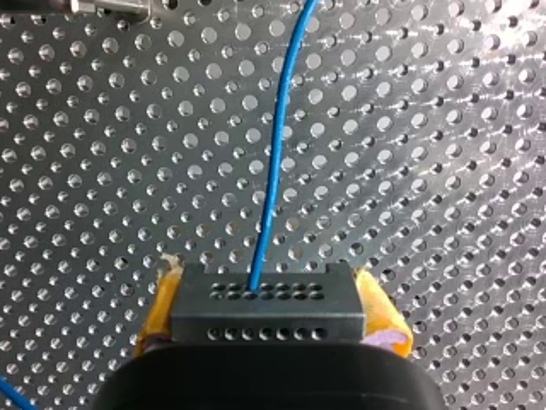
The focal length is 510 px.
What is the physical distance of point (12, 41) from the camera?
0.309m

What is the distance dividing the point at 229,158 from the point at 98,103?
0.287 feet

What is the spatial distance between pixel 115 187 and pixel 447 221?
21.5 centimetres

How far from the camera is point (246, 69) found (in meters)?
0.308

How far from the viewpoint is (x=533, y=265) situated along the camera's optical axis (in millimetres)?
336

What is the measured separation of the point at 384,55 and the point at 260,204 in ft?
0.382

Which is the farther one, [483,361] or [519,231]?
[483,361]

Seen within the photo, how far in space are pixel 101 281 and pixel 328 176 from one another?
172 millimetres

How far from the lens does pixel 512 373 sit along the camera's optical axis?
0.363 metres

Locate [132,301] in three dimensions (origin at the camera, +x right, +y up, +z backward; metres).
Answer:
(-0.099, -0.068, -0.358)

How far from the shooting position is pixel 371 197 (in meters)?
0.327

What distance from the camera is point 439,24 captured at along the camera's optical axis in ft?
0.971

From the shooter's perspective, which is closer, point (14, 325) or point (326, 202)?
point (326, 202)

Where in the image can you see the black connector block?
(267, 322)

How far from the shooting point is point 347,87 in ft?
1.018

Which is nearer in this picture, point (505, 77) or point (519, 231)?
point (505, 77)

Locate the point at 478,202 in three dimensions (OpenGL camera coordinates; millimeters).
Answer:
(128, 1, -325)

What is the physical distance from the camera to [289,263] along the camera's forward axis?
34.4cm
